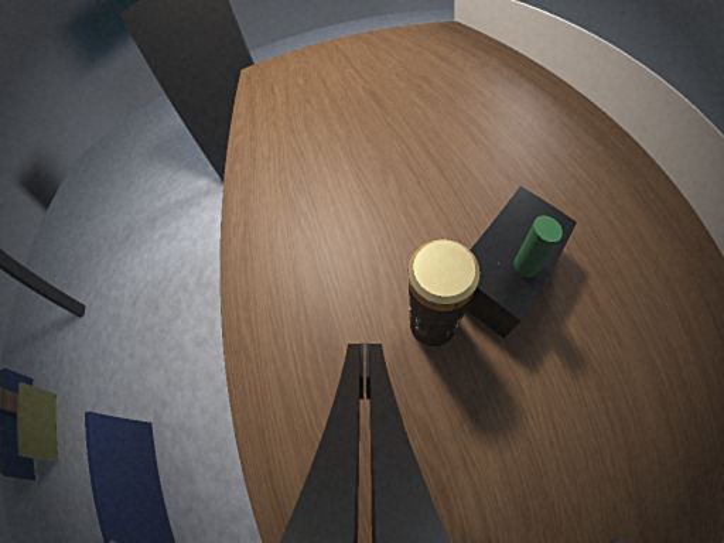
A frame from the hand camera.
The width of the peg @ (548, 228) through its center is 28 mm.
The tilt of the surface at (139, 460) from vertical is 0°.
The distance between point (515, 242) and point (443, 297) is 149 mm.
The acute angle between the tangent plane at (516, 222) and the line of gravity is 90°.
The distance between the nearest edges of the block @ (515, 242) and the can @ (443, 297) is 12 mm.
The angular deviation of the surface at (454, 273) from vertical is 90°.
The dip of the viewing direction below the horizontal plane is 60°.
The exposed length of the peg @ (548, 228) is 65 mm.
